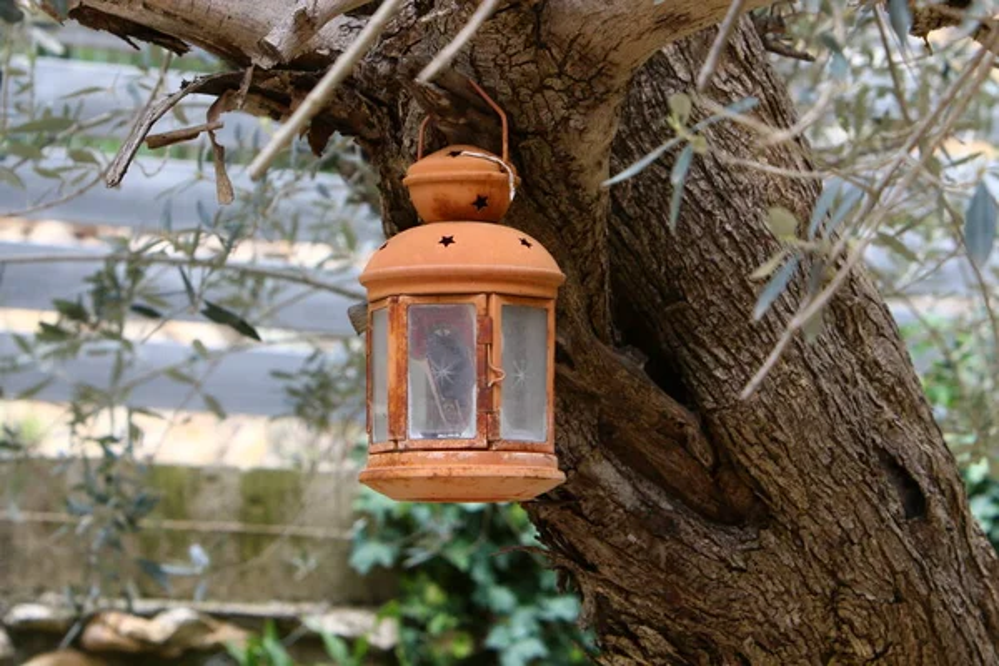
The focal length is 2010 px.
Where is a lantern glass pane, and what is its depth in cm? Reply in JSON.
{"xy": [525, 373], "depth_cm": 122.0}
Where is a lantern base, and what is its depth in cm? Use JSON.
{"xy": [462, 475], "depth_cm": 116.5}
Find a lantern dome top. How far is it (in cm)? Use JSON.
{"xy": [462, 263], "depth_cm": 117.6}
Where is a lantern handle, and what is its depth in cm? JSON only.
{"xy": [492, 105], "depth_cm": 122.5}
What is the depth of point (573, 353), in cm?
134.8
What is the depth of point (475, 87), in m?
1.219
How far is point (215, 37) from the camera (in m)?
1.299
